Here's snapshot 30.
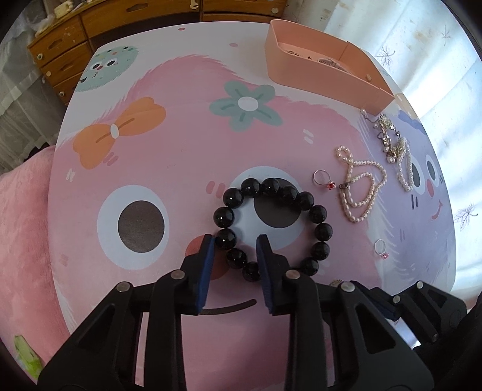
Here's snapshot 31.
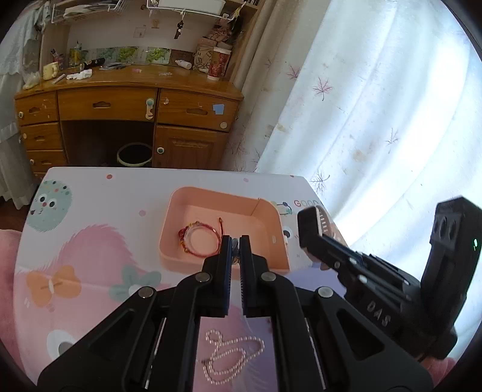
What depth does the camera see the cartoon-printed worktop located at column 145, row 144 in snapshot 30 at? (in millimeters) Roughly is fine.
about 153 mm
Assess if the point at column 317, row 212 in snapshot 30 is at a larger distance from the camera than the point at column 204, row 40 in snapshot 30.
no
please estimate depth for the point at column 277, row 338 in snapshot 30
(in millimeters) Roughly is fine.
about 115 mm
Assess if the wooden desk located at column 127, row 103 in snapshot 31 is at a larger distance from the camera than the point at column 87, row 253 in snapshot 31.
yes
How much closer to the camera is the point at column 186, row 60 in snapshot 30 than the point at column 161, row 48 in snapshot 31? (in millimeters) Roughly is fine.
659 mm
